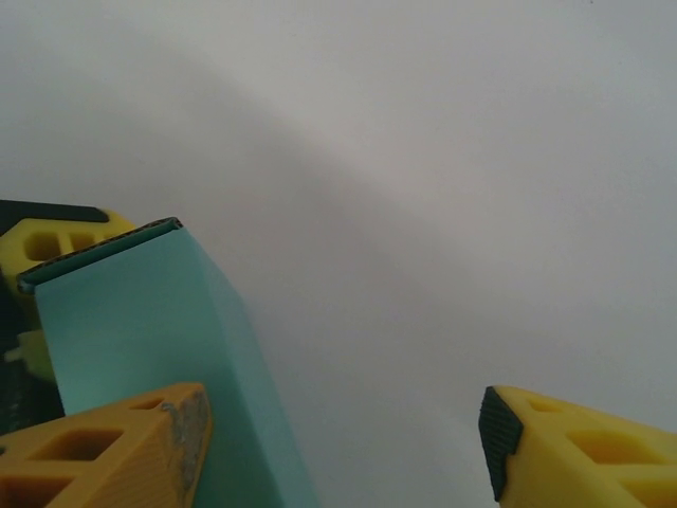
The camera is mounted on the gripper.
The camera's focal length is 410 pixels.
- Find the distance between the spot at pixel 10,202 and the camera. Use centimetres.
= 12.7
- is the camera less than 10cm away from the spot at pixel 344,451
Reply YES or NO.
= NO
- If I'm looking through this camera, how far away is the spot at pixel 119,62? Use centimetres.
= 23.8
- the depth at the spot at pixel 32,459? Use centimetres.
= 6.2
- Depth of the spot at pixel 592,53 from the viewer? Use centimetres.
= 26.9
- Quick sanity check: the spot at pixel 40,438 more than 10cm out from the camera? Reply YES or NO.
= NO
